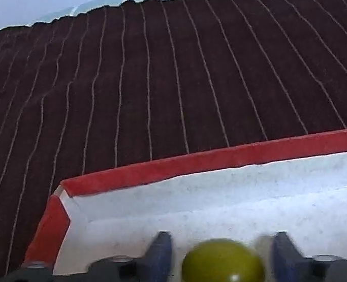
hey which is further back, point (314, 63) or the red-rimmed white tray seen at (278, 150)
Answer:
point (314, 63)
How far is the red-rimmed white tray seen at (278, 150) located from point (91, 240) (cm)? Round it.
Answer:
11 centimetres
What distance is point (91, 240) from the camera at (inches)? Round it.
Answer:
8 inches
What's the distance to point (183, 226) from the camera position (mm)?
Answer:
192 millimetres
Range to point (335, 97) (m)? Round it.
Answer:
0.23 metres
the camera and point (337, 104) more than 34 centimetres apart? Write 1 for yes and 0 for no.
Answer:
0
